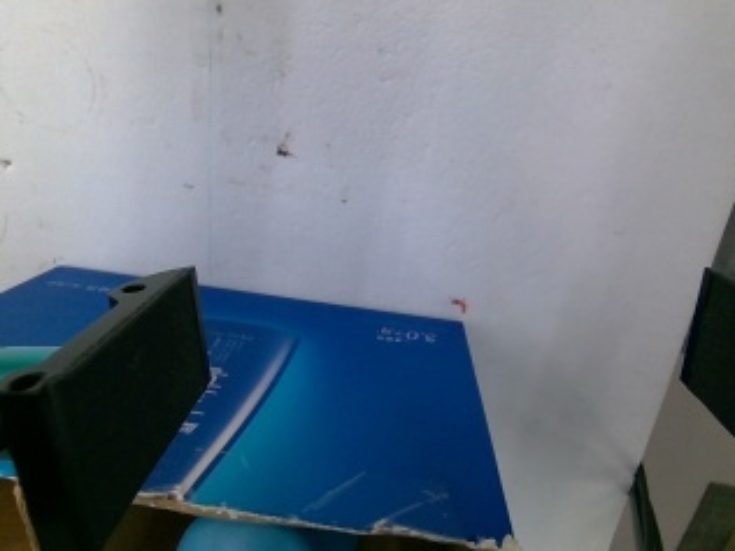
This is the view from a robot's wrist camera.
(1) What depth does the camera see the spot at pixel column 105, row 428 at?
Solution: 71 millimetres
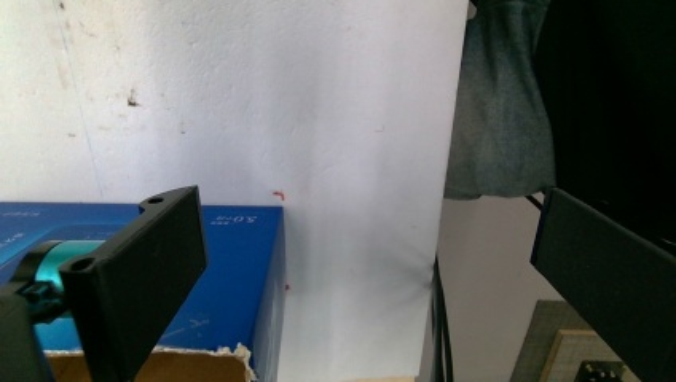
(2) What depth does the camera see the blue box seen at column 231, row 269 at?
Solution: 209 millimetres
